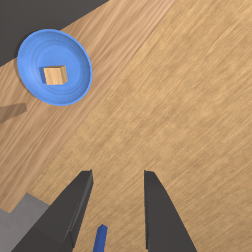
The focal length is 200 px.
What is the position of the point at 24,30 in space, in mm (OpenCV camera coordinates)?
(-158, -149, 321)

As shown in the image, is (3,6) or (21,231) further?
(21,231)

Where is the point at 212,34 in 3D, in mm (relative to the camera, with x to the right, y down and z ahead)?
(469, -494, 1079)

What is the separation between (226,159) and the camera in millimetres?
1402

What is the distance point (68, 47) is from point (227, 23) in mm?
1049

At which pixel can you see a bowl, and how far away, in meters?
[55, 54], 0.330 meters

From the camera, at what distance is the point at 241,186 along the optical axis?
1492 millimetres

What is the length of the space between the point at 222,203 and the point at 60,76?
1.670 metres

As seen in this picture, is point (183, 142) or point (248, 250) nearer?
point (183, 142)

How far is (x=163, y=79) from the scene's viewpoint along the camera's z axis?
1195 mm

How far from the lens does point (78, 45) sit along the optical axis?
0.306 m

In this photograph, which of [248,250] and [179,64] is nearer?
[179,64]

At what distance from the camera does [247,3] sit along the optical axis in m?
1.009

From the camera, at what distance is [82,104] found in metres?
0.368

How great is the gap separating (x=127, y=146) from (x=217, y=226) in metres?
1.066

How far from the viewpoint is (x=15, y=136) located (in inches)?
15.95

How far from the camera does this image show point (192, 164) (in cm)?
143.4

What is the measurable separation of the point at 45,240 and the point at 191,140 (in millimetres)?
1366

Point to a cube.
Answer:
(55, 74)
